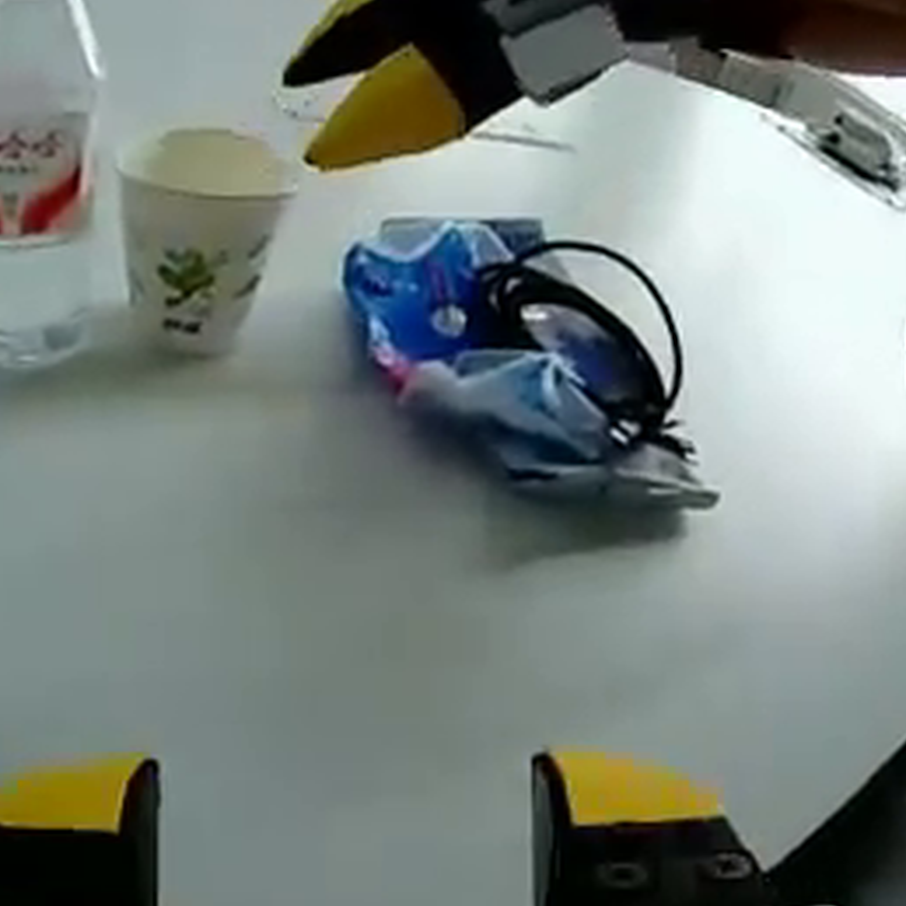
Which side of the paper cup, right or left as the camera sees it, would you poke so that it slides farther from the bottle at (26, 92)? left
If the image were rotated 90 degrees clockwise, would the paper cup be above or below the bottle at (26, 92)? below
